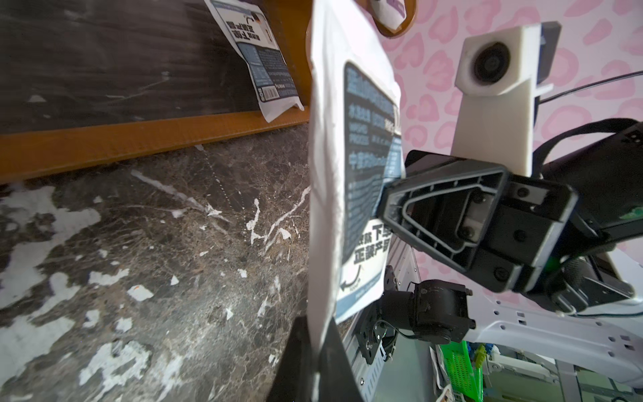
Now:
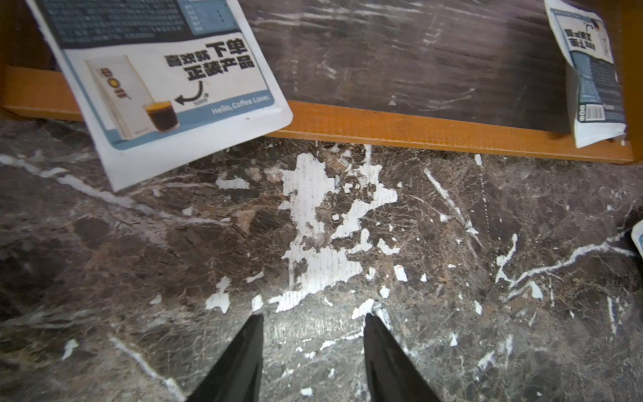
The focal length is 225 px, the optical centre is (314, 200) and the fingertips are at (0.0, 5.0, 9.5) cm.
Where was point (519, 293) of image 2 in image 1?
[273, 242]
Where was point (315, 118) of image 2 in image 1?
out of view
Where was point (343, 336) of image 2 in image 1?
out of view
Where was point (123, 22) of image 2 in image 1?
out of view
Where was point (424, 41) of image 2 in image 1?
[67, 13]
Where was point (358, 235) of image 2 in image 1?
[46, 287]
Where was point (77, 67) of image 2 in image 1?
out of view
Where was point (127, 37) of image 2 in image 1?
out of view
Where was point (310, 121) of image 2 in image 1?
out of view
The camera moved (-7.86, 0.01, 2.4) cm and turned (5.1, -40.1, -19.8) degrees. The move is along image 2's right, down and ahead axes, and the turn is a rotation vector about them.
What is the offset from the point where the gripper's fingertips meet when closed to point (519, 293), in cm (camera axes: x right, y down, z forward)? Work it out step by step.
Same point in image 1: (273, 242)
Lens distortion: small
Without the rotation = (273, 242) rotated by (-5.1, 40.1, 19.8) degrees = (421, 281)
Shift in x = 421 - 519 = -98 px
Pixels from centre = 421 - 314 = 107 px
Depth = (focal length * move right - pixels from centre * move ahead) / shift = (225 * (-7.86) - 107 * 2.4) / (-98) = (-1768.5 - 256.8) / (-98) = -2025.3 / (-98) = 20.7 cm
Right of the camera ~ 19.0 cm
Down from the camera ~ 8.0 cm
From the fingertips = (right, down, depth) - fingertips = (19.0, 8.0, 20.7) - (0.0, 5.0, 9.5) = (19.0, 3.0, 11.2) cm
Between the fingers? no
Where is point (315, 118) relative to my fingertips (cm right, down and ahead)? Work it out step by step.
Same point in image 1: out of view, so can't triangulate
Estimated depth ~ 14.0 cm
Right of the camera ~ 0.1 cm
Down from the camera ~ -4.8 cm
From the fingertips = (right, down, depth) - fingertips = (0.1, -4.8, 14.0) - (0.0, 5.0, 9.5) = (0.1, -9.8, 4.5) cm
Between the fingers? no
